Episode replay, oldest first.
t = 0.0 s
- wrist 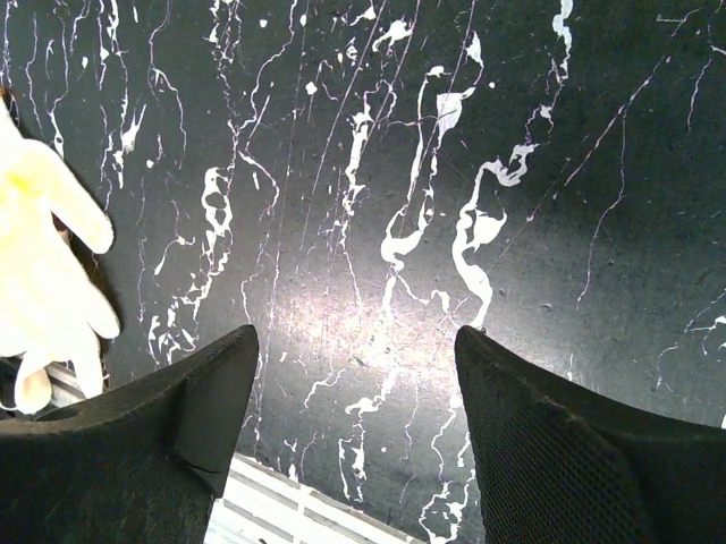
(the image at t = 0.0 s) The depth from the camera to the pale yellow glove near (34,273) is 34 cm.
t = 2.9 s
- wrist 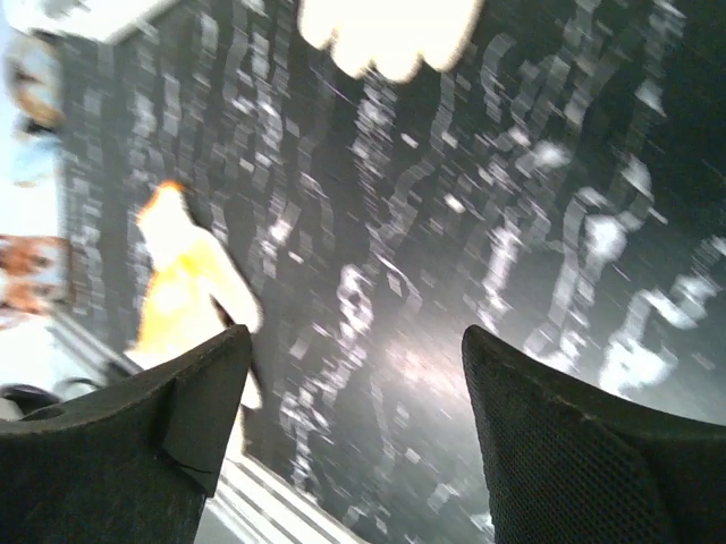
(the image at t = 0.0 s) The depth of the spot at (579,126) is 20 cm.
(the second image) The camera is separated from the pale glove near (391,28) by 26 cm.
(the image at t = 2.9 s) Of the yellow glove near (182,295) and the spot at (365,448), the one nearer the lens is the spot at (365,448).
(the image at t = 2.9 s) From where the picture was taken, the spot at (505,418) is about 11 cm away.
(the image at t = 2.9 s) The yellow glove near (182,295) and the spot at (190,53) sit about 22 cm from each other.
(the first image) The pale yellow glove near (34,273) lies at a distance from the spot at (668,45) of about 43 cm.
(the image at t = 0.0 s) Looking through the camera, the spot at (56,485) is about 5 cm away.
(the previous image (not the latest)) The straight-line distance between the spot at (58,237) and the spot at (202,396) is 32 cm.
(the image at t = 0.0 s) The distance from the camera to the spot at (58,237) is 34 cm.
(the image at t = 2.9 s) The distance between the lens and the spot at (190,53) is 39 cm.
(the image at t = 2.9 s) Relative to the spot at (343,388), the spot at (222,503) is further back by 12 cm.
